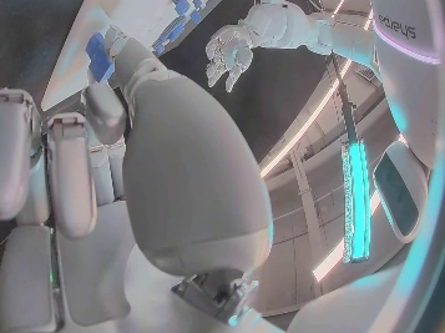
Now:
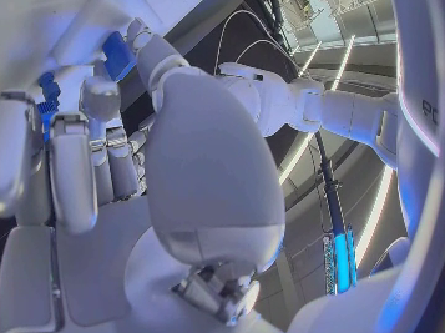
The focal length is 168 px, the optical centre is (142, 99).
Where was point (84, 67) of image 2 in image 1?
out of view
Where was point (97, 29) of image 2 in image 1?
out of view
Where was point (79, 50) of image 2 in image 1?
out of view
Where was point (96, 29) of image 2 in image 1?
out of view
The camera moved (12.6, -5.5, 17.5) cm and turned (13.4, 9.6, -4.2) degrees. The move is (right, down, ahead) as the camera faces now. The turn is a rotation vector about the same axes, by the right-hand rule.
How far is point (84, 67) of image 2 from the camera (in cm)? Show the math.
Same point in image 1: out of view, so can't triangulate
Depth ≈ 15.7 cm
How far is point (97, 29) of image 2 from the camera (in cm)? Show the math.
Same point in image 1: out of view, so can't triangulate
Depth ≈ 11.0 cm
